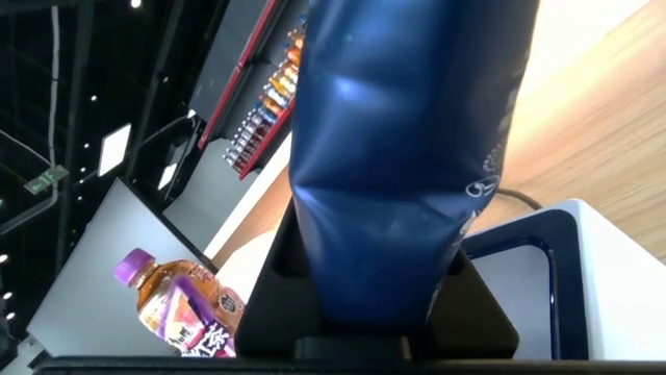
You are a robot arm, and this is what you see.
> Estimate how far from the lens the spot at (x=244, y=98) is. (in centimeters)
242.1 centimeters
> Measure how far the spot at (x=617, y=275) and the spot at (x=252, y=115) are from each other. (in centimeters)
238.5 centimeters
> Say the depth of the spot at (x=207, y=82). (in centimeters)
251.9 centimeters
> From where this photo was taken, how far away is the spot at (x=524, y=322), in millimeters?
118 millimeters
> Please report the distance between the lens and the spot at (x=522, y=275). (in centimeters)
13.0 centimeters
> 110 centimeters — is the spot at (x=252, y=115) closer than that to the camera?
No
